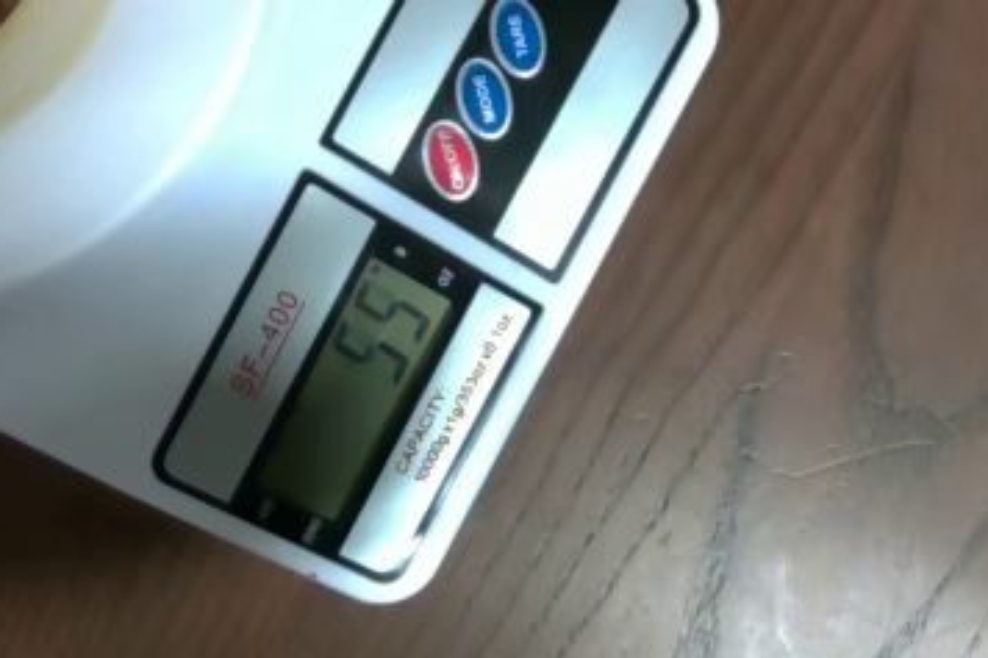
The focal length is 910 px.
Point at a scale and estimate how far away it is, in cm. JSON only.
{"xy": [273, 359], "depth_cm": 18.0}
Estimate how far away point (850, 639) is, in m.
0.223
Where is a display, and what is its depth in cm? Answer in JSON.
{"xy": [384, 340], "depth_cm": 18.5}
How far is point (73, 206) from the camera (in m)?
0.158
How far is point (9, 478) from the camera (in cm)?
19.5
